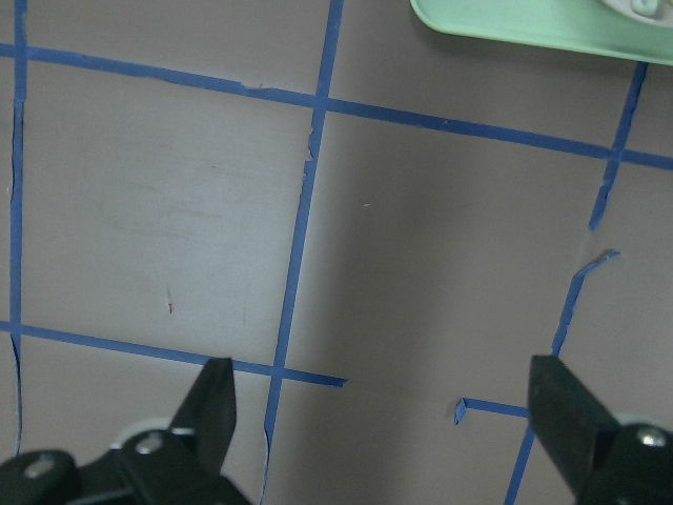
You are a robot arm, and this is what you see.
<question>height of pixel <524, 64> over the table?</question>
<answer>Its height is 0.0 inches.</answer>
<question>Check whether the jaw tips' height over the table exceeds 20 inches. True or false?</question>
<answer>false</answer>
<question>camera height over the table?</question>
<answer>It's 15.8 inches up.</answer>
